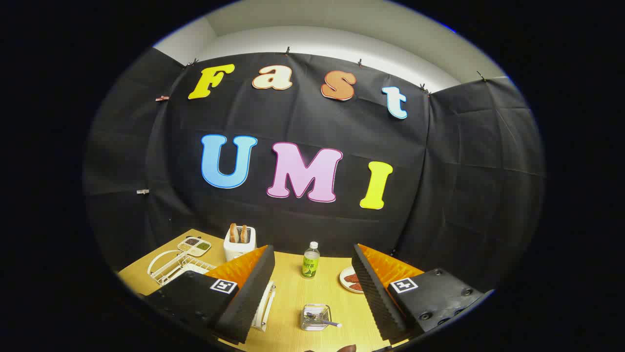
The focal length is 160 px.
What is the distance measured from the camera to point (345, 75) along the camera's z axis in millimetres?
721

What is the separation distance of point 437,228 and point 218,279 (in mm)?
1034

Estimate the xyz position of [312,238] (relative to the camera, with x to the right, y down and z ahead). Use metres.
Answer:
(-0.023, 0.346, 0.809)

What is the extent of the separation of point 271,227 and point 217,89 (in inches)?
37.53

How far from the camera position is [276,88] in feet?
2.253

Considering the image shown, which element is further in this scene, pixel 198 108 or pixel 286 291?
pixel 198 108

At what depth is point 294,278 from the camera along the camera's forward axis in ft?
1.725

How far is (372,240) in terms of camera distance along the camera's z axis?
86.9 cm

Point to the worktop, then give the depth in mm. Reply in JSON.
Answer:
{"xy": [293, 298], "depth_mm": 407}

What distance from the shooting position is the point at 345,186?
0.800 m

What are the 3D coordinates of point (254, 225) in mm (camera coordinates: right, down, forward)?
(-325, 258, 762)

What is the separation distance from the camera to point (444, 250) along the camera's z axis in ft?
2.031

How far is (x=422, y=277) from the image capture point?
0.061m

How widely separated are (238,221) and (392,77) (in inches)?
55.42

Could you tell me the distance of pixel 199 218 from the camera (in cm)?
72.1

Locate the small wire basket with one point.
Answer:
(315, 317)

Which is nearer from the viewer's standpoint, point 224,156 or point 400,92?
point 224,156

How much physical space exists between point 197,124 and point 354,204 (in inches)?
39.19

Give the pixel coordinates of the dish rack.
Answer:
(177, 266)

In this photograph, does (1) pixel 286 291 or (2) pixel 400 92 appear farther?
(2) pixel 400 92
